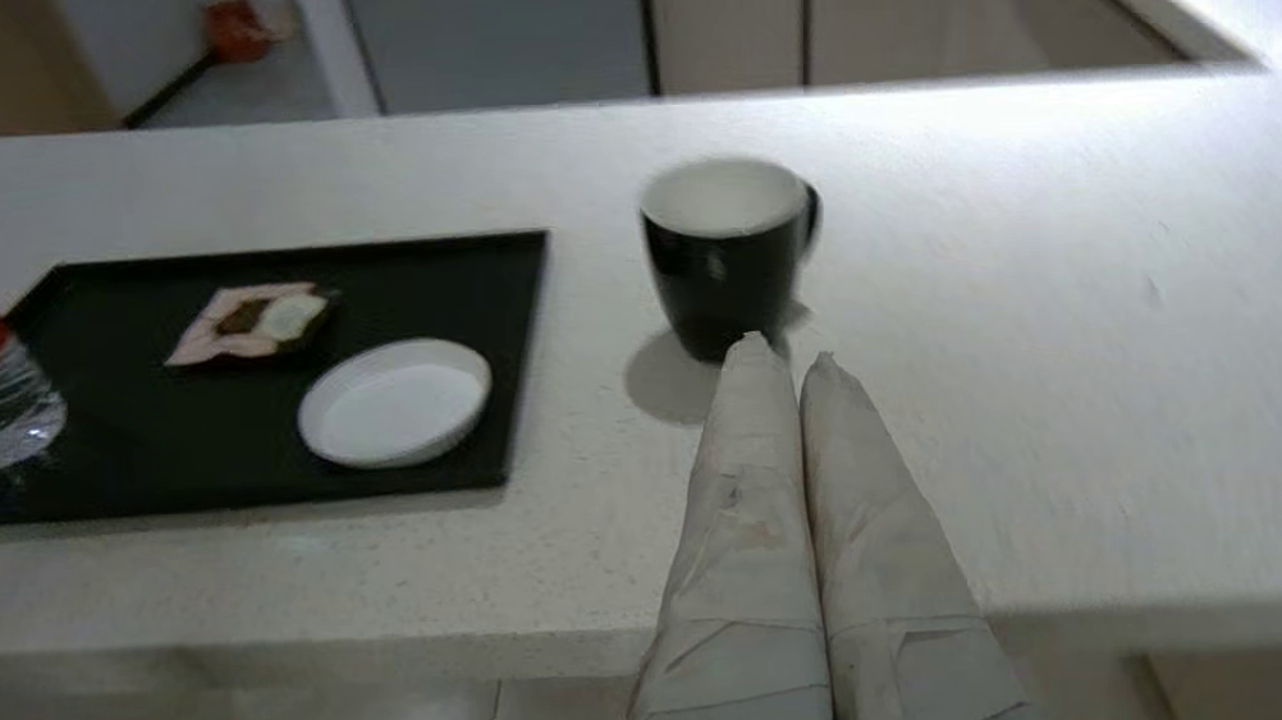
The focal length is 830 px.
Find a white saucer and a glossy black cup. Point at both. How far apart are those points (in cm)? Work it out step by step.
White saucer: pixel (394, 406), depth: about 46.4 cm
Glossy black cup: pixel (729, 210), depth: about 47.3 cm
Offset across the image: about 22.0 cm
Depth offset = 47.3 - 46.4 = 0.9 cm
Straight-line distance = sqrt(offset across the image^2 + depth offset^2) = sqrt(22.0^2 + 0.9^2) = 22.0 cm
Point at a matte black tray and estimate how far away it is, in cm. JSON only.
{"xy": [178, 444], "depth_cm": 46.1}
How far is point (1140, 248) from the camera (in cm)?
55.8
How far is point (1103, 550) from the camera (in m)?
0.38
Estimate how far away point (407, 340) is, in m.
0.52
